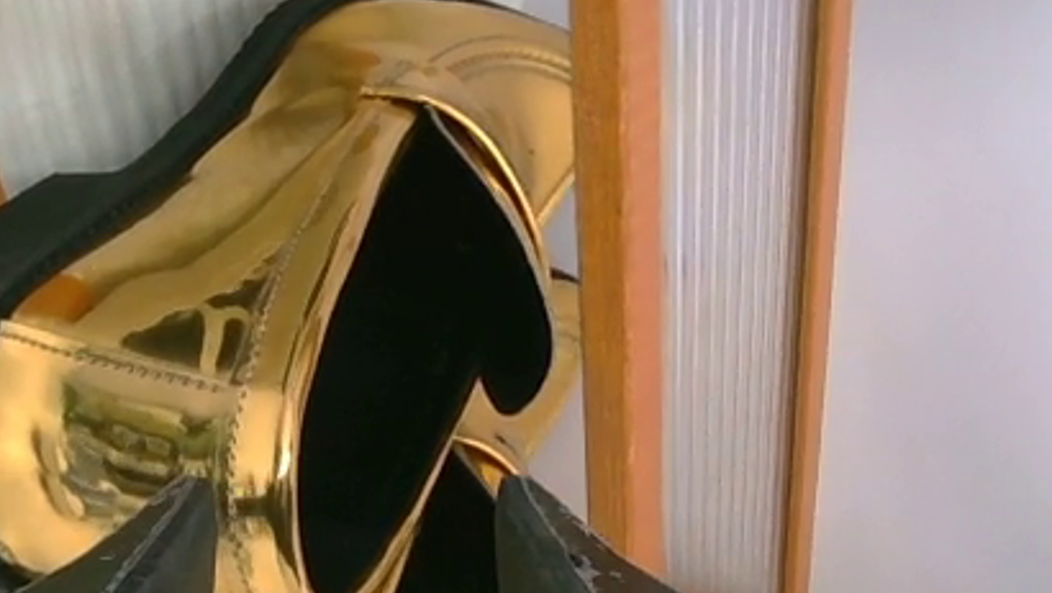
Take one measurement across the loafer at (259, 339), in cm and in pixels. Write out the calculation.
Physical size: about 9.4 cm
Endpoints: (134, 164), (399, 536)
Size in pixels = sqrt((399 - 134)^2 + (536 - 164)^2) = 457 px
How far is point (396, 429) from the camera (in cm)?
22.4
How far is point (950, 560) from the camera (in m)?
0.322
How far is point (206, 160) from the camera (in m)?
0.213
